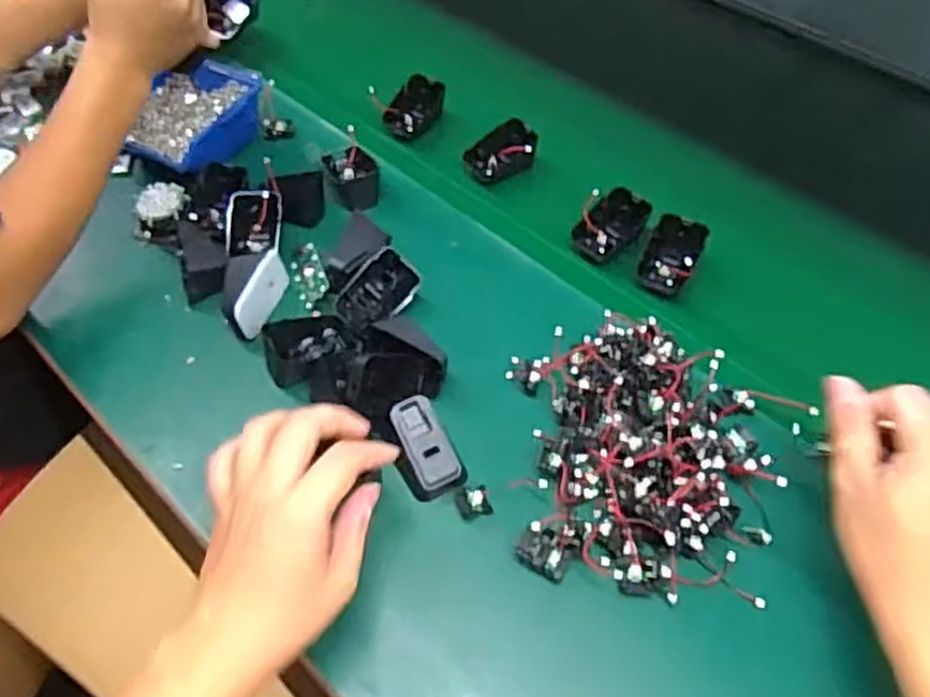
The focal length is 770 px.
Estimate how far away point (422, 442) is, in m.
0.54
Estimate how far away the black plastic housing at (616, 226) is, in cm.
68.2
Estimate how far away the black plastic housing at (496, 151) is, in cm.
74.3
